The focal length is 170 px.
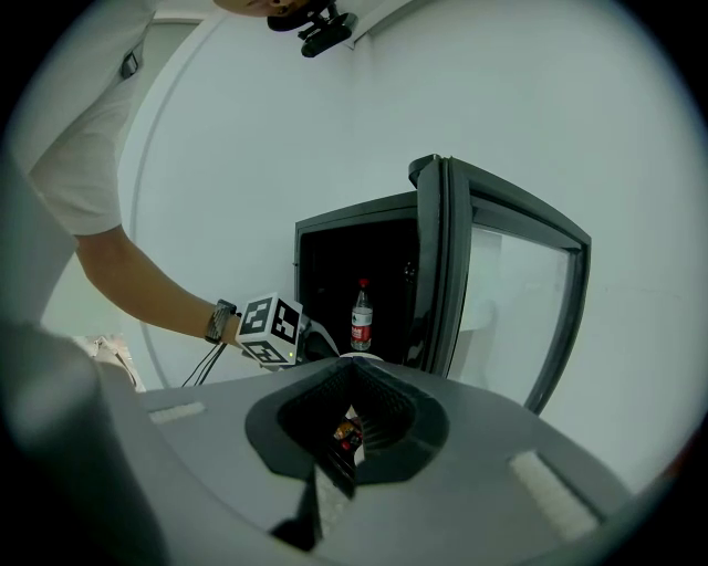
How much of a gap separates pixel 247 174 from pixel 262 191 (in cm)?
9.5

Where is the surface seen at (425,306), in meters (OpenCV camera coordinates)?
(0.063, 0.024, 0.141)

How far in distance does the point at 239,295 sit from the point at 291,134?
736mm

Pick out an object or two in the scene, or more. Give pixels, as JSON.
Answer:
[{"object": "open door", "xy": [499, 276]}]

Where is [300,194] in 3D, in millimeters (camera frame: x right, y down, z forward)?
(-237, -373, 666)

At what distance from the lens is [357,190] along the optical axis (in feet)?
2.593

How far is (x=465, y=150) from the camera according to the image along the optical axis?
1.384 feet

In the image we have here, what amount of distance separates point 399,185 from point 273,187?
0.517 meters

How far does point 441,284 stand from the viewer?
126mm

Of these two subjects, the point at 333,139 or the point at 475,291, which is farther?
the point at 333,139

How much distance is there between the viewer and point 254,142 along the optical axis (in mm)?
505

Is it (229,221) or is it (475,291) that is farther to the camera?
(229,221)

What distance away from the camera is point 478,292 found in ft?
0.528

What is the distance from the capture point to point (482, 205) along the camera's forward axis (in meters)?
0.119

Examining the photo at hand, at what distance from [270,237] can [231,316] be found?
0.443 meters

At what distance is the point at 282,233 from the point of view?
2.120 ft

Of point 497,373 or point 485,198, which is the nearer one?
point 485,198

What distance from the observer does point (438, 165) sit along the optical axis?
11.0 cm
